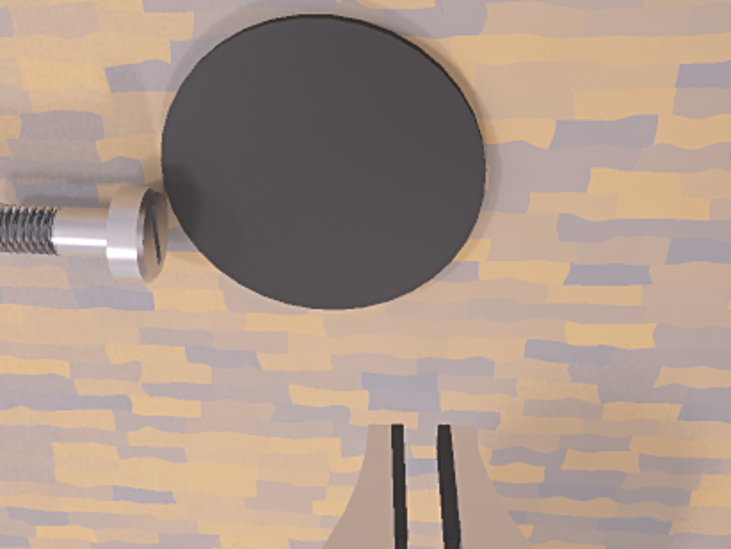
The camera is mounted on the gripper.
> i need the depth for point <289, 457>
14.2 in.
> Is the coaster at <324, 162> at less than 20 in from the camera?
Yep.
> Is point <651, 509> set back farther from the camera than the bolt at <82, 231>?
Yep.
> Measure the straight-line distance from the coaster at <324, 162> to the bolt at <82, 231>.
3.0 in.
> Which lies at the greater depth: point <539, 55> or point <40, 530>?
Point <40, 530>.
> Point <667, 54> and point <452, 381>: which one is nearer to the camera?
Point <667, 54>.
> Say the depth of point <150, 258>.
11.3 in.
